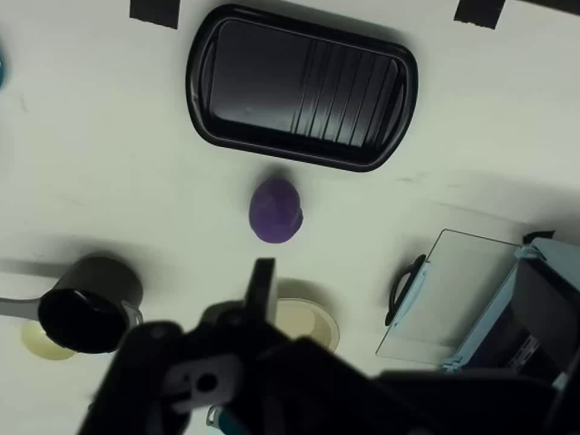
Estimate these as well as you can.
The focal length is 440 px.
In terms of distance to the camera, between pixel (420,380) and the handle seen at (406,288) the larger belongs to the handle seen at (406,288).
